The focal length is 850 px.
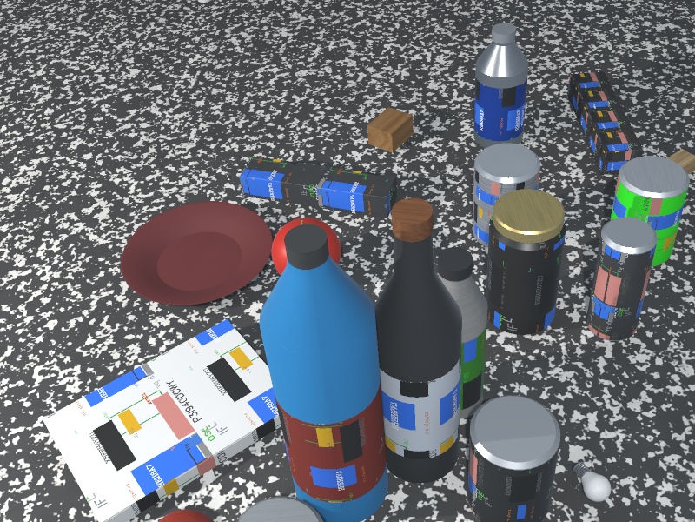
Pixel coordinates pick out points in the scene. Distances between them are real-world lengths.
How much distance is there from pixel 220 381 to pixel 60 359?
198mm

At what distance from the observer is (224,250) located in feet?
3.44

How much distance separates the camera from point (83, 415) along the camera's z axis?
2.828ft

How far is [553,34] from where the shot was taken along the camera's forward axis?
1.38 metres

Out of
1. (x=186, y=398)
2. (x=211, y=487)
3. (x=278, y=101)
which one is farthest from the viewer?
(x=278, y=101)

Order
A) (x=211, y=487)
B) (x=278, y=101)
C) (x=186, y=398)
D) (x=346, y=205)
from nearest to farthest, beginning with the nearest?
1. (x=211, y=487)
2. (x=186, y=398)
3. (x=346, y=205)
4. (x=278, y=101)

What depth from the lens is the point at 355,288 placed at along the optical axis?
24.69 inches

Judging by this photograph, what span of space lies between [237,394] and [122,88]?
686 millimetres

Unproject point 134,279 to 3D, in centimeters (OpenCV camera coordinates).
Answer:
(-25.2, 2.2, 100.3)

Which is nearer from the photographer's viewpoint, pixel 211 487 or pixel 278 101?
pixel 211 487

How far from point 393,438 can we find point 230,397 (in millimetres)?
192

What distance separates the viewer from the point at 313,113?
1262mm

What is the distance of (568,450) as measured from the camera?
0.81 metres

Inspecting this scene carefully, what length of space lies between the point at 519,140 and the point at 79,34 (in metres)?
0.82

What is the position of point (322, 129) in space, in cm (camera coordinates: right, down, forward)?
(-3.6, -19.1, 123.0)

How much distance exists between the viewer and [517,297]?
0.87 m

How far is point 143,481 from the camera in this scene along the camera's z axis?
0.80m

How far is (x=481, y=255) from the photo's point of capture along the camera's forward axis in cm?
101.3

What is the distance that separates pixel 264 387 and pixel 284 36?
0.77m

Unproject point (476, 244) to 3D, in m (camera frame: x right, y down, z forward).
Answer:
(0.156, -0.019, 1.027)

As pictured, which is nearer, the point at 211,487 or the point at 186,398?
the point at 211,487

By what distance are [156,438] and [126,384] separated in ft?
0.27
